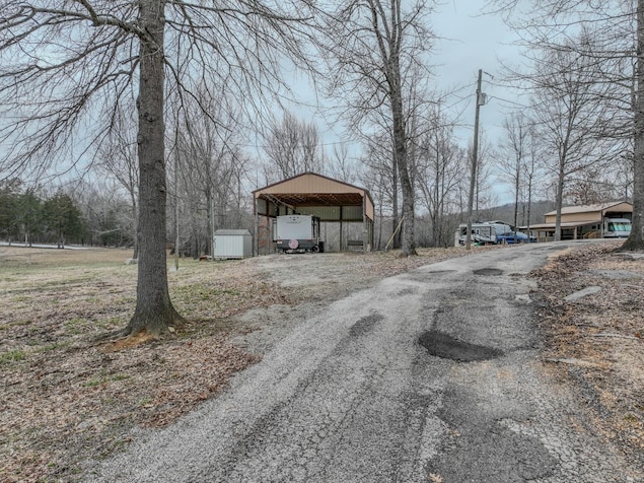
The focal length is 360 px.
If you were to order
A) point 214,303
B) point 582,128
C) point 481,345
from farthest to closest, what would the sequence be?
point 214,303 → point 582,128 → point 481,345

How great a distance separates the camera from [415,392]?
3.10 meters

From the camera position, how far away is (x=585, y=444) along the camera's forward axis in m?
2.35

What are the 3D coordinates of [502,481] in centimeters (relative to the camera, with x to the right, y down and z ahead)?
(102, 135, 203)

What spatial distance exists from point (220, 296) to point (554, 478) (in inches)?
258

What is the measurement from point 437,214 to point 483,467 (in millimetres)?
34951

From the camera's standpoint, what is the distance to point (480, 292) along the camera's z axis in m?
6.53

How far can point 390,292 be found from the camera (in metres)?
6.94

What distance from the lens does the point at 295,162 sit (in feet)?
118

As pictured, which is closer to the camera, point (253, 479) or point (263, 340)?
point (253, 479)

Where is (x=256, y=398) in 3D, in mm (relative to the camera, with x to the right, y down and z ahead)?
(-561, 1333, 3071)

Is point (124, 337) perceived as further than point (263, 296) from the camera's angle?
No

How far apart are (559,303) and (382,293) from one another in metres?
2.83

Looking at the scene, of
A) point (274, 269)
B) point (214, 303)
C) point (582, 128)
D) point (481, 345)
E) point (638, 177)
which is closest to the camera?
point (481, 345)

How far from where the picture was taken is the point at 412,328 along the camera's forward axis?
15.7 ft

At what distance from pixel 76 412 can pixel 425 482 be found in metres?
2.74

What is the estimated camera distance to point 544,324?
4.76 meters

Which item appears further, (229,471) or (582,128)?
(582,128)

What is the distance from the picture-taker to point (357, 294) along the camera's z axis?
694cm

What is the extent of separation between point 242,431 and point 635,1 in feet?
25.8

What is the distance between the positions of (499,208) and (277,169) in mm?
31467

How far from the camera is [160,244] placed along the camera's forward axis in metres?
4.93

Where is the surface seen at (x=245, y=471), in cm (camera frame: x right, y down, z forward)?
(-46, 138, 216)
